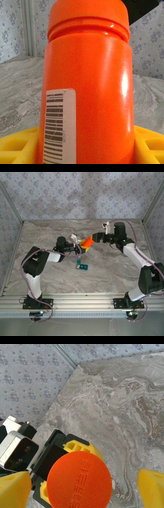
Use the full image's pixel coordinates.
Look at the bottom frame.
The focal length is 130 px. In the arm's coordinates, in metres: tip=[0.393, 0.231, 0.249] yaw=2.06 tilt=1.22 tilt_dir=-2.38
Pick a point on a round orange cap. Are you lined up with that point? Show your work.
Round orange cap: pixel (79, 480)
Where the gripper would land if it went straight down: (91, 479)
Offset right in the image ≈ -0.008 m
Offset up in the image ≈ 0.000 m
Image right, in the arm's axes = (cos(yaw), sin(yaw)) = (cos(2.06), sin(2.06)) = (-0.470, 0.883)
Image up, in the arm's axes = (-sin(yaw), cos(yaw)) = (-0.883, -0.470)
Move = offset right · image right + offset up · image up = -0.008 · (-0.470, 0.883) + 0.000 · (-0.883, -0.470) = (0.004, -0.007) m
Target = tip + move = (0.393, 0.231) + (0.004, -0.007) = (0.397, 0.224) m
Distance to move = √(0.004² + (-0.007)²) = 0.008 m
Lined up (within 0.02 m)? 0.008 < 0.02, so yes
